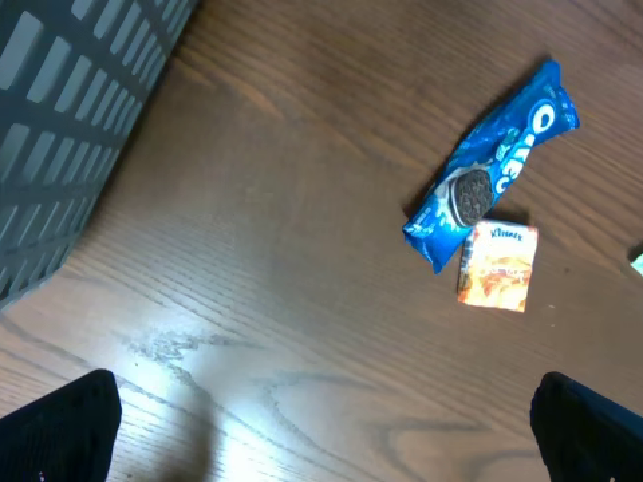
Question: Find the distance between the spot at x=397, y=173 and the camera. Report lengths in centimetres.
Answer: approx. 37 centimetres

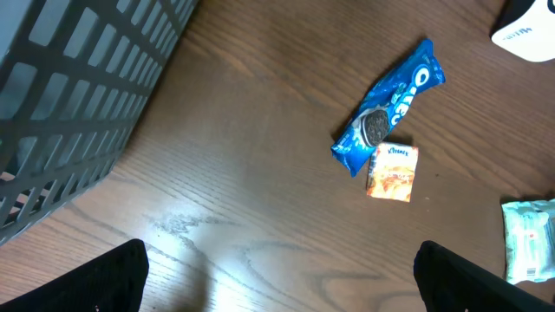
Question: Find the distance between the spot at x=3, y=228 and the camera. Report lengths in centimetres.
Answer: approx. 16 centimetres

